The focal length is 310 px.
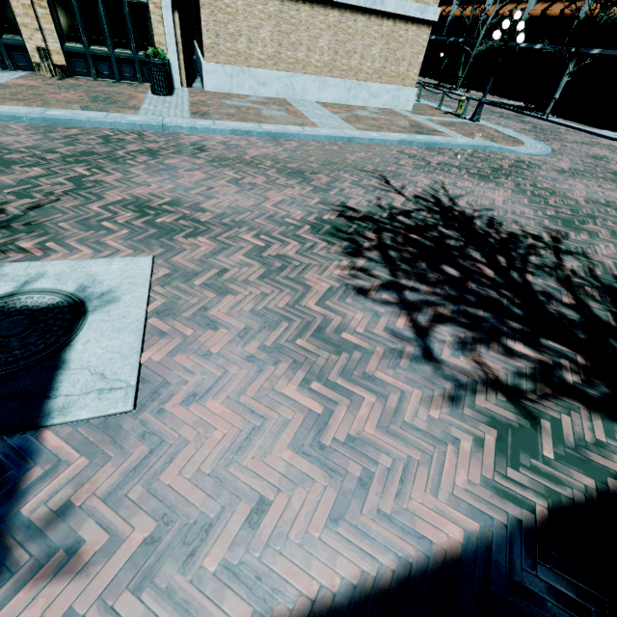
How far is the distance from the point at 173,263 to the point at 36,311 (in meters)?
1.33

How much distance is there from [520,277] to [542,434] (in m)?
2.60

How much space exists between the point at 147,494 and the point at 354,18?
16115mm

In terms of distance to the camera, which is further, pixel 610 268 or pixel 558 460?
pixel 610 268

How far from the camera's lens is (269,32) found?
452 inches

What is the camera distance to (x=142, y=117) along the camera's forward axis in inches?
308

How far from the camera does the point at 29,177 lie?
484cm

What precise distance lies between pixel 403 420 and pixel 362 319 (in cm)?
115

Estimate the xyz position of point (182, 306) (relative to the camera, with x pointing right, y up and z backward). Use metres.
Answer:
(-1.27, 0.02, -3.11)

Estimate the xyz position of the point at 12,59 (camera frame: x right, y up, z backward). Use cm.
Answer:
(-983, 826, -1023)

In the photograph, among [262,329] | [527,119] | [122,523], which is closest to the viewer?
[122,523]

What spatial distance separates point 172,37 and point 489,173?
451 inches

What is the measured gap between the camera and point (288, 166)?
6.75 meters

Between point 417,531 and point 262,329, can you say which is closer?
point 417,531

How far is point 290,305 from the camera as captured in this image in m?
3.31

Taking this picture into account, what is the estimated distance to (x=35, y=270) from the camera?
3227 millimetres

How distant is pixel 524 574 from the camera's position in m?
1.79

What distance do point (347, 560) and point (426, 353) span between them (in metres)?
1.87

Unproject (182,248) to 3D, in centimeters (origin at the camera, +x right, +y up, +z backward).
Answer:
(-158, 76, -388)

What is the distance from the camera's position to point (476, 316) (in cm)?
355

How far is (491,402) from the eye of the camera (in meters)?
2.67

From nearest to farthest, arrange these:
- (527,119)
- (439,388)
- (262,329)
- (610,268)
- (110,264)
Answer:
1. (439,388)
2. (262,329)
3. (110,264)
4. (610,268)
5. (527,119)

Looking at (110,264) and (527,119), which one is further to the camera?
(527,119)
